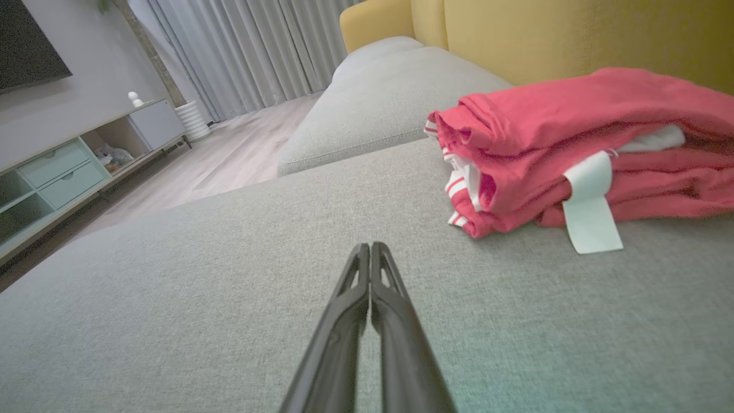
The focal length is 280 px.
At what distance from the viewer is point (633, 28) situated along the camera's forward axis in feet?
1.265

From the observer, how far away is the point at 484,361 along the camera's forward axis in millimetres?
134

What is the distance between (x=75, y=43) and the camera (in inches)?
83.34

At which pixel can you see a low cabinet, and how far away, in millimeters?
(69, 172), 1674 millimeters

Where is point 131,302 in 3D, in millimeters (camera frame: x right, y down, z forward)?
(-211, 66, 248)

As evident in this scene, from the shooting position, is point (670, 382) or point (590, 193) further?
point (590, 193)

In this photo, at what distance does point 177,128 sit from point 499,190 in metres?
3.195

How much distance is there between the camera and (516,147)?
17.2 cm

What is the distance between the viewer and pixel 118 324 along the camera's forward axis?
0.749 ft

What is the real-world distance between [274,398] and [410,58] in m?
1.191

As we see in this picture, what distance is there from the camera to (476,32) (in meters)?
0.858

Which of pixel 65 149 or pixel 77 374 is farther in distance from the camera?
pixel 65 149

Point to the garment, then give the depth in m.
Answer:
(579, 144), 0.168 m

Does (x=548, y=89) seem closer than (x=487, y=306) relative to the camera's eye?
No

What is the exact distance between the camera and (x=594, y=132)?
165 millimetres

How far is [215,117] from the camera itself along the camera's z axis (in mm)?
3610

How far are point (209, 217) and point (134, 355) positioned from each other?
0.616ft

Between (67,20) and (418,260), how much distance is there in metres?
3.499

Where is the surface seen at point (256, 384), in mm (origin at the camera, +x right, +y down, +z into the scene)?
(-62, 86, 155)
